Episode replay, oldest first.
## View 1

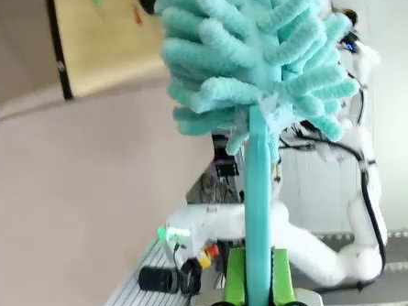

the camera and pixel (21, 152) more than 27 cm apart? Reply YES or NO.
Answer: YES
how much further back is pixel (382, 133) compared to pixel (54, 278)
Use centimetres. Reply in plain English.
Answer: 275.9 cm.
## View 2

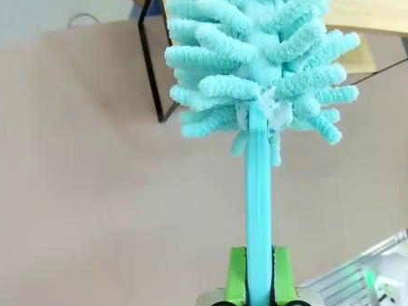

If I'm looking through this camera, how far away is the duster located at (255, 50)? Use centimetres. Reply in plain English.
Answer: Around 12.0 cm.
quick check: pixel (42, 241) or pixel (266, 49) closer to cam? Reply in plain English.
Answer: Closer: pixel (266, 49)
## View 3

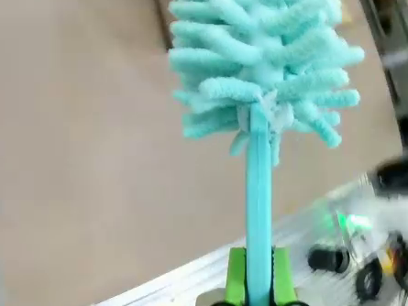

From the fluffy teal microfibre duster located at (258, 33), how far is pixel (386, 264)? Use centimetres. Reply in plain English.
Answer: About 117.2 cm apart.
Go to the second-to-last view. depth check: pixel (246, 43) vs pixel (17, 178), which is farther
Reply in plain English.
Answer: Pixel (17, 178) lies farther out.
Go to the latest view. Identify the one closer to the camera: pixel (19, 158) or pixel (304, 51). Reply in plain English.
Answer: I'd say pixel (304, 51).
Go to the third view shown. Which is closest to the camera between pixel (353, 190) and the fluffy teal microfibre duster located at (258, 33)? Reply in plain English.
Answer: That would be the fluffy teal microfibre duster located at (258, 33).
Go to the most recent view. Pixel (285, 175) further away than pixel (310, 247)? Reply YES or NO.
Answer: NO
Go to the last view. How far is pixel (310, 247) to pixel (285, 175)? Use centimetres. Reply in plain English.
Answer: Approximately 33.6 cm.
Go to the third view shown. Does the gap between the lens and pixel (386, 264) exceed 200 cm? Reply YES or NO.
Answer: NO
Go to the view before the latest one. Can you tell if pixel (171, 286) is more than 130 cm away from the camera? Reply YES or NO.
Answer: NO
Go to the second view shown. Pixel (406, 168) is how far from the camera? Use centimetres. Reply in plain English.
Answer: It's 78.7 cm away.
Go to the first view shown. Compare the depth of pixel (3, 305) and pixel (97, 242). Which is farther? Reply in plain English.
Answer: Pixel (97, 242) sits farther back.
